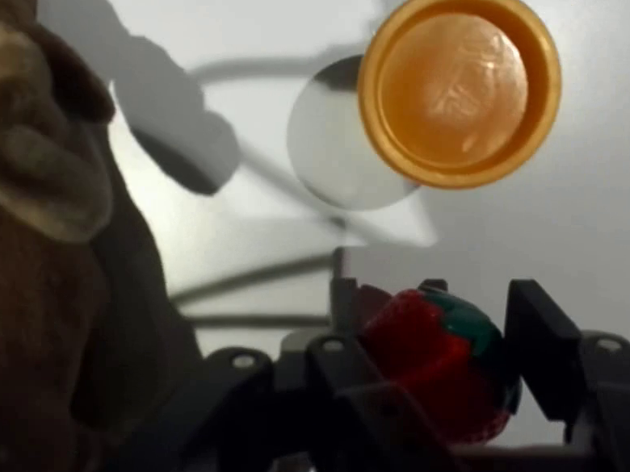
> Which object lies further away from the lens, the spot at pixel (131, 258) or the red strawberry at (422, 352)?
Probably the spot at pixel (131, 258).
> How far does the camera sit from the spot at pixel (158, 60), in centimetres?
It's 20.1 cm away.
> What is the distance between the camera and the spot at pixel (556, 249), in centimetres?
About 21.0 cm from the camera.
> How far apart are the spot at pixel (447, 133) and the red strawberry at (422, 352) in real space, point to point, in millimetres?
Roughly 57 mm in a straight line.
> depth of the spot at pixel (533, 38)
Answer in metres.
0.146 m, roughly.
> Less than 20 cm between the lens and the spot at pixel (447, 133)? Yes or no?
yes
